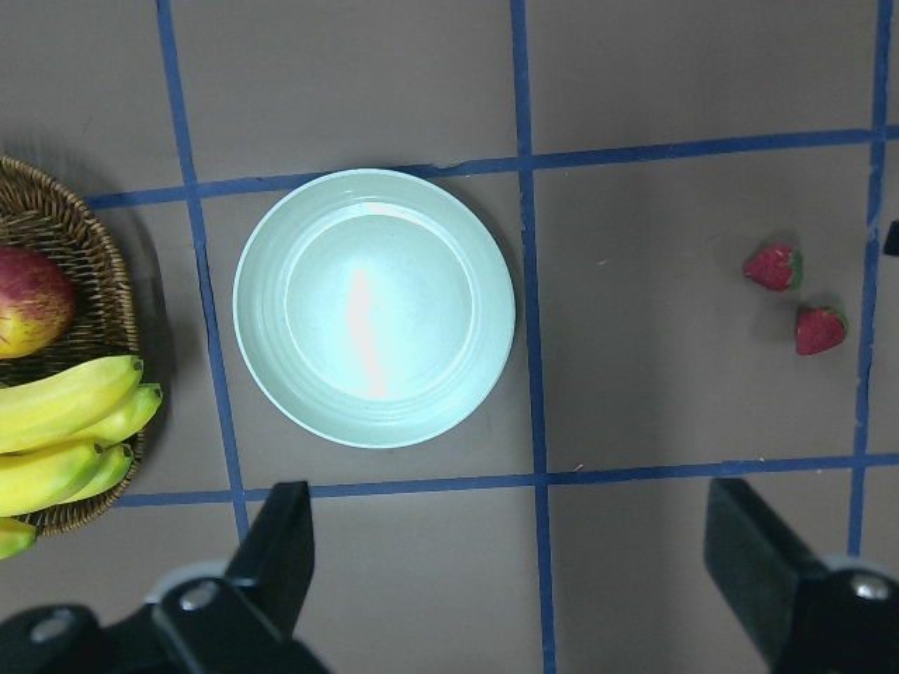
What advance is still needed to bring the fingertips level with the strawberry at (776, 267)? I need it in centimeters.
29.6 centimetres forward.
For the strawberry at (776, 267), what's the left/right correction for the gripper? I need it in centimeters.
Roughly 19.3 centimetres right.
